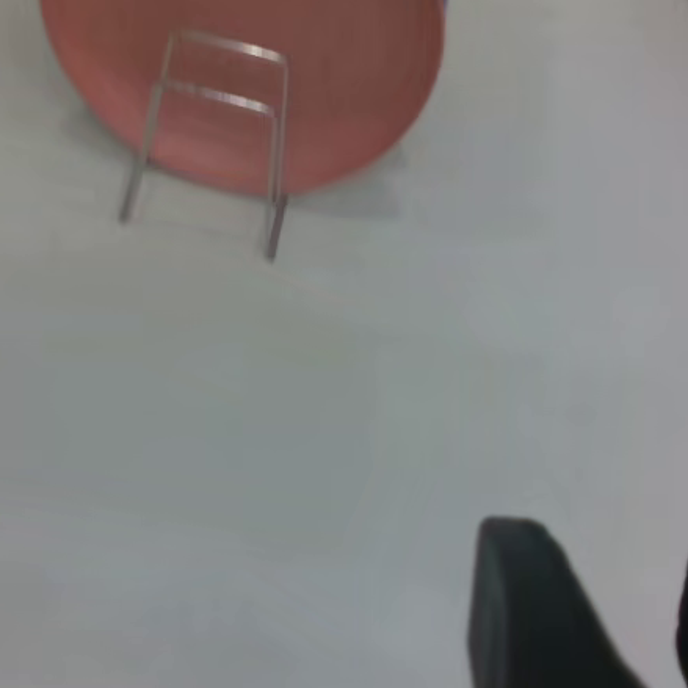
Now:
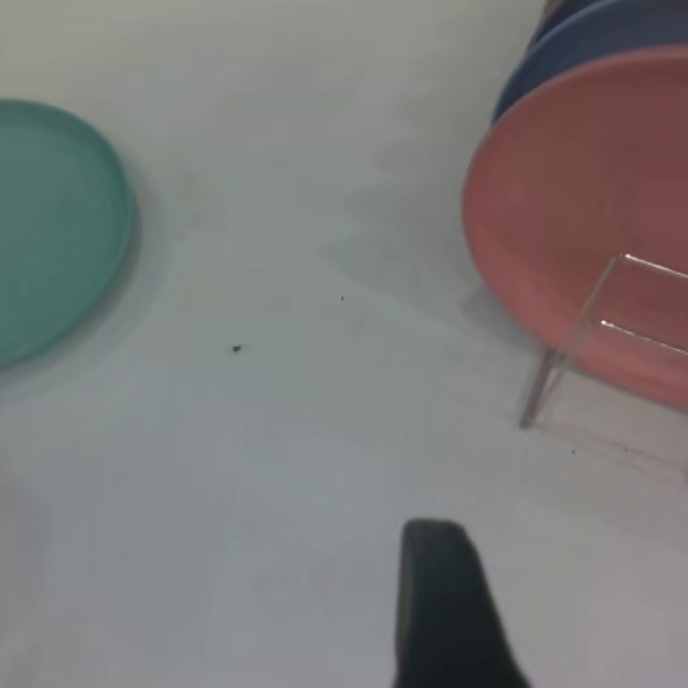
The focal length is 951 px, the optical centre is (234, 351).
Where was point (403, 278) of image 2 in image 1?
[2, 105]
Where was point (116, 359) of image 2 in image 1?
out of view
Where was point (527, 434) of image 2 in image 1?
[125, 227]
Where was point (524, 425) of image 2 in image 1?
[122, 218]
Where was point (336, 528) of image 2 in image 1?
out of view
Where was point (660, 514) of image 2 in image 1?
[239, 277]
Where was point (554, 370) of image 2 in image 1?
[144, 174]
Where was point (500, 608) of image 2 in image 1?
[113, 366]
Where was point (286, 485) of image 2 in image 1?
out of view
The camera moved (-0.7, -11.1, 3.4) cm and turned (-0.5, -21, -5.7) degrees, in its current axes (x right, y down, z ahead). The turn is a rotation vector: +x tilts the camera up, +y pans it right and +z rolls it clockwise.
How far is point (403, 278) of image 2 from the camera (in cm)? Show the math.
In image 1: (2, 105)
Lens distortion: small
With the camera's turn undone = (2, 105) rotated by (0.5, 21, 5.7) degrees = (381, 96)
Disparity in y = 96 - 278 = -182 px
Pixels from centre = 96 - 351 = -255 px
Depth = (focal length * move down - pixels from centre * move ahead) / disparity = (951 * (-11.1) - (-255) * 3.4) / (-182) = (-10556.1 - (-867)) / (-182) = -9689.1 / (-182) = 53.2 cm
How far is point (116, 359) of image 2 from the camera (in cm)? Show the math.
In image 1: out of view, so can't triangulate
Depth ~ 53.7 cm
